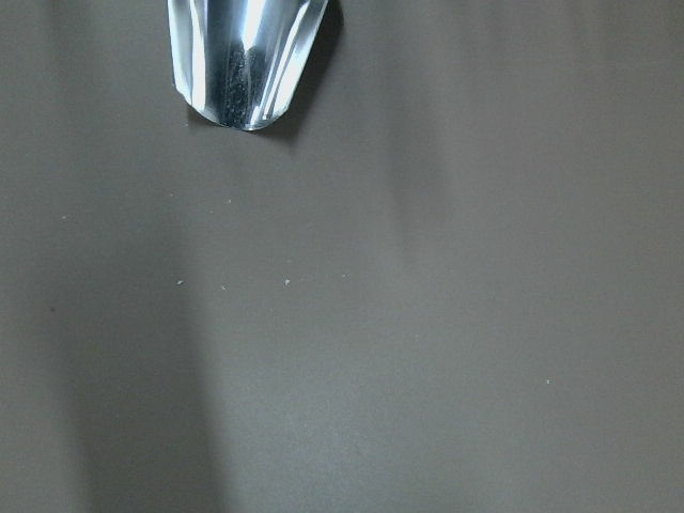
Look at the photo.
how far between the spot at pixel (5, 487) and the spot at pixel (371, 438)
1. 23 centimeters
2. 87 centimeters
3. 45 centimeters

1. 23 centimeters

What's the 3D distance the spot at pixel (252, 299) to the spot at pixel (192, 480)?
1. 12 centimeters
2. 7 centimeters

1. 12 centimeters

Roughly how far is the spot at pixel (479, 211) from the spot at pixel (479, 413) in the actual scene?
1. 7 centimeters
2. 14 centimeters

2. 14 centimeters

